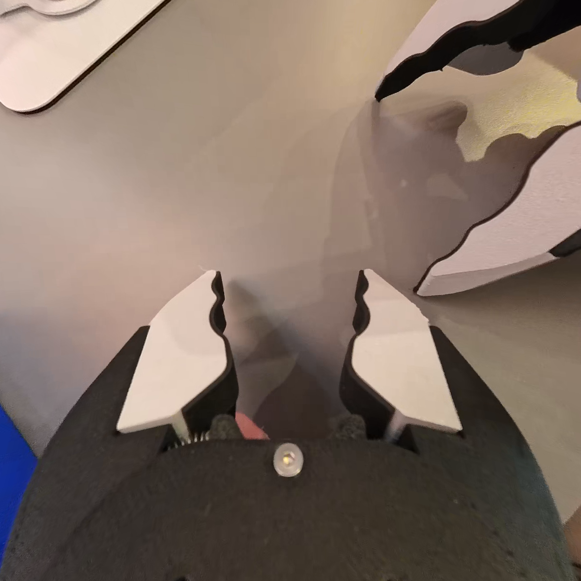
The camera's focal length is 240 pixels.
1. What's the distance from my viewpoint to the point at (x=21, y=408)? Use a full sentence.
Relative to the camera, the point at (x=21, y=408) sits at a depth of 5.8 inches.
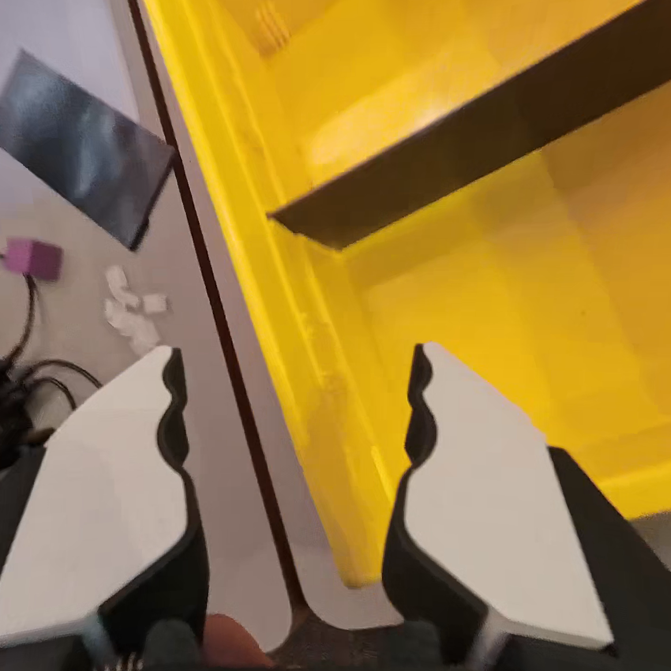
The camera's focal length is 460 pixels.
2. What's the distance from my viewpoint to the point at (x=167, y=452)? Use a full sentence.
Relative to the camera, the point at (x=167, y=452) sits at a depth of 3.5 inches.
